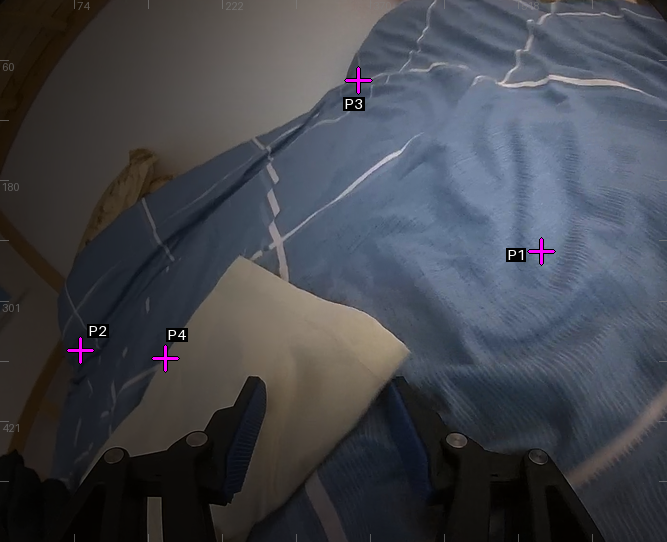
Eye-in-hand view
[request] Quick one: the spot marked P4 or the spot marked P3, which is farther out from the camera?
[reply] the spot marked P3
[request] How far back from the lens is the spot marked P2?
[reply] around 23.2 inches
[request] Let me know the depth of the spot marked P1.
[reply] around 4.4 inches
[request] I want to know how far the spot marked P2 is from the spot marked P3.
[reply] around 42.4 inches
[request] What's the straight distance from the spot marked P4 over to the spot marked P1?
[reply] around 12.6 inches
